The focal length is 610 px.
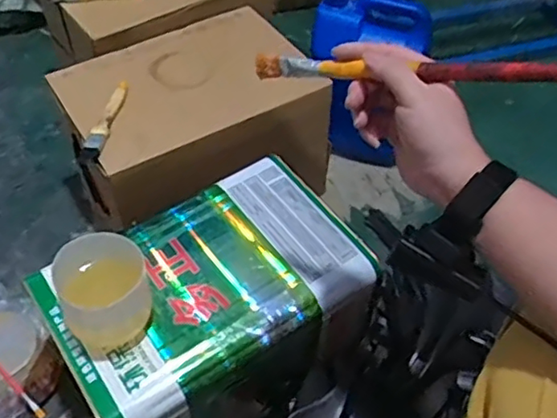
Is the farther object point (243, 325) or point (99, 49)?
point (99, 49)

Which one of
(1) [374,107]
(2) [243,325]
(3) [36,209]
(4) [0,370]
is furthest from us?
(3) [36,209]

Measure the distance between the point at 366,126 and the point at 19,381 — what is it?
1.794 feet

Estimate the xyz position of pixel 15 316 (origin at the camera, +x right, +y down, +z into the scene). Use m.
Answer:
(-0.352, 0.144, 0.819)

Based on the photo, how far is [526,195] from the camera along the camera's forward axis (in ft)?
1.38

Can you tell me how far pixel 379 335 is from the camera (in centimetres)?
80.6

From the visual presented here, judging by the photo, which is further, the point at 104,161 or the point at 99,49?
the point at 99,49

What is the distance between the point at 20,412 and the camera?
0.75 meters

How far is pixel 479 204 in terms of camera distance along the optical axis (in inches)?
16.50

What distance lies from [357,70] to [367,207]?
2.027ft

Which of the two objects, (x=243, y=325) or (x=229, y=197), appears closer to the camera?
(x=243, y=325)

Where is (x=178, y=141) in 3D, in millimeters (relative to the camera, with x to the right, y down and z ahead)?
(-141, -95, 863)

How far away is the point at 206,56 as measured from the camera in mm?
902

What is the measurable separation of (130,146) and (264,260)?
252 millimetres

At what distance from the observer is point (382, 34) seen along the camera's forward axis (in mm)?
1012

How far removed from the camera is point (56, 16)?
3.388ft

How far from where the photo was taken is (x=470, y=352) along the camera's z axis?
0.83 m

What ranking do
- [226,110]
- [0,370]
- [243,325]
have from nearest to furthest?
[243,325]
[0,370]
[226,110]

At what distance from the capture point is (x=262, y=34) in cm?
93.4

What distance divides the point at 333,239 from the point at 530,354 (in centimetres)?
30.0

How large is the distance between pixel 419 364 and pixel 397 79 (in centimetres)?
43.5

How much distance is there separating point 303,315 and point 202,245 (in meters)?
0.14

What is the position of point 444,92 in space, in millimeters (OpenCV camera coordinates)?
(118, -82, 432)
